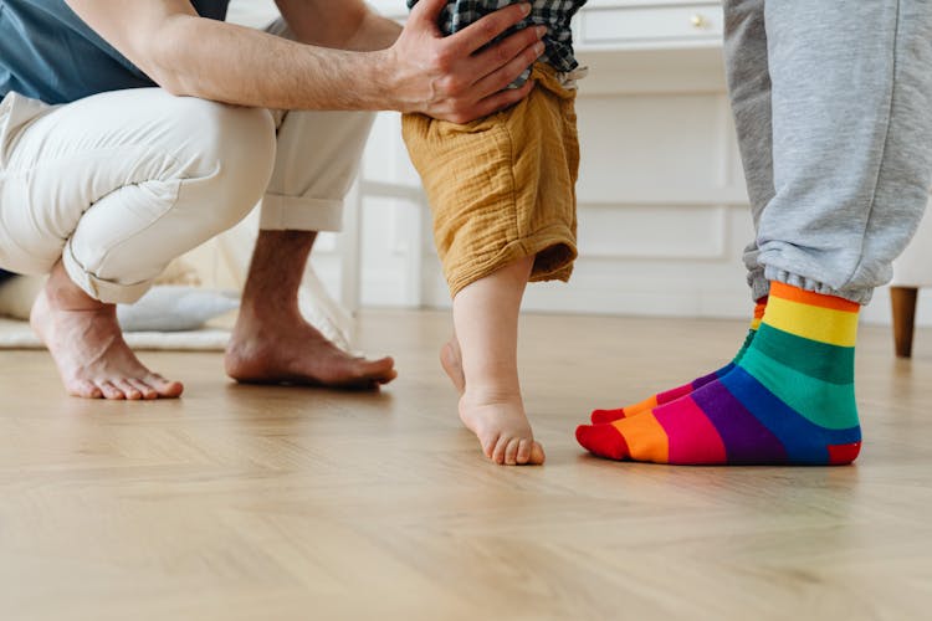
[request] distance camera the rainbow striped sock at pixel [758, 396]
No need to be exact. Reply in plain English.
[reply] About 1.5 metres.
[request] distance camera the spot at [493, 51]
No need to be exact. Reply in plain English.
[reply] About 1.6 metres.
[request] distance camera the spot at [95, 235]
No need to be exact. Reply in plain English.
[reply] About 1.8 metres.
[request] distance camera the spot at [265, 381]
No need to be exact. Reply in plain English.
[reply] About 2.0 metres.
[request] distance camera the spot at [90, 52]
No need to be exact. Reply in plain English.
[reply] About 1.9 metres.
